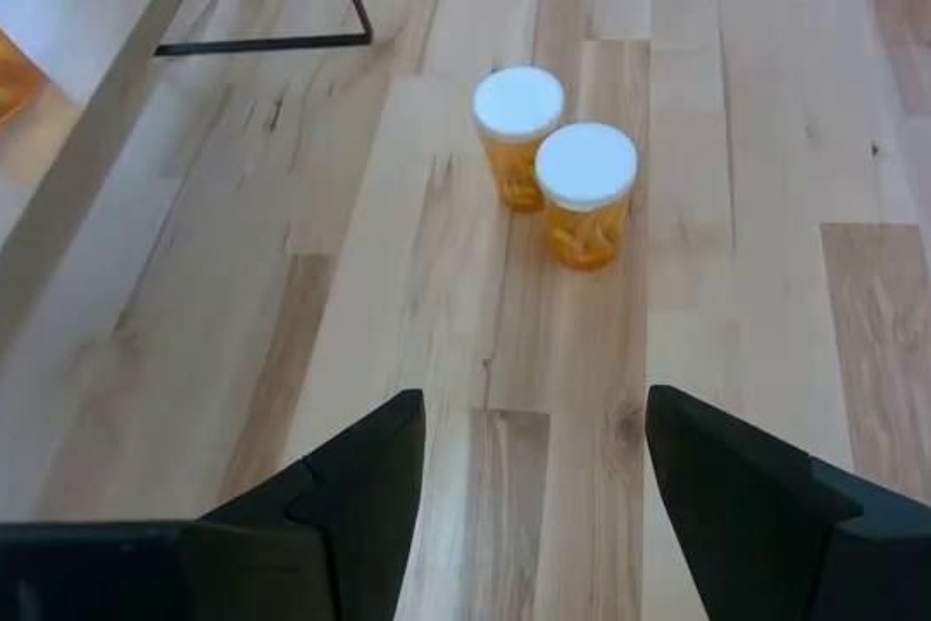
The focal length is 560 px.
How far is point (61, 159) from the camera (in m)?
0.184
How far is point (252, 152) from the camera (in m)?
0.381
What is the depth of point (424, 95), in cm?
38.1
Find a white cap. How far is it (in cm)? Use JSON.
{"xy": [587, 161], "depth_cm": 25.1}
